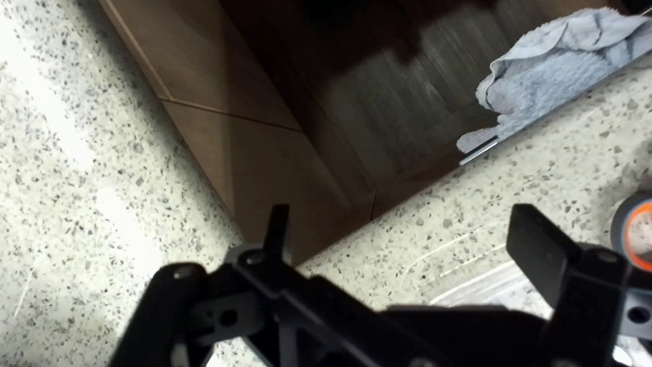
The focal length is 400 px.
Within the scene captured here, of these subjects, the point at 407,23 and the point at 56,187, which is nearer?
the point at 56,187

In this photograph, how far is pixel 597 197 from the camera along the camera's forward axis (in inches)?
9.20

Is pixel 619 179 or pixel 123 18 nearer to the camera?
pixel 619 179

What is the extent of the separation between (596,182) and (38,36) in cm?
37.0

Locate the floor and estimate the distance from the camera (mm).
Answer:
[380, 98], 1077 mm

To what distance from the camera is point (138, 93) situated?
0.275 metres

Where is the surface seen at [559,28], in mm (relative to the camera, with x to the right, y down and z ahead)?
(179, -118, 307)

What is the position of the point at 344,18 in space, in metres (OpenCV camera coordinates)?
(0.049, -0.438, 1.070)

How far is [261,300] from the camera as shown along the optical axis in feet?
0.339

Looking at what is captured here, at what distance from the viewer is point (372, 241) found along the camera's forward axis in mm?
255

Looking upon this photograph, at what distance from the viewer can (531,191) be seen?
239 millimetres

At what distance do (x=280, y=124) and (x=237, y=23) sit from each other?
0.450m

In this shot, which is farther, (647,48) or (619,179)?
(647,48)

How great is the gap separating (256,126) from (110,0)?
0.832ft

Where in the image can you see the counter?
[56, 163]

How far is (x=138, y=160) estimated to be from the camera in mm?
272

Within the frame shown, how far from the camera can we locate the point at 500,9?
3.351 ft

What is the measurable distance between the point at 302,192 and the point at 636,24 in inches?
17.47

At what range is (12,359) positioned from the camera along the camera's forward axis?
0.972 feet
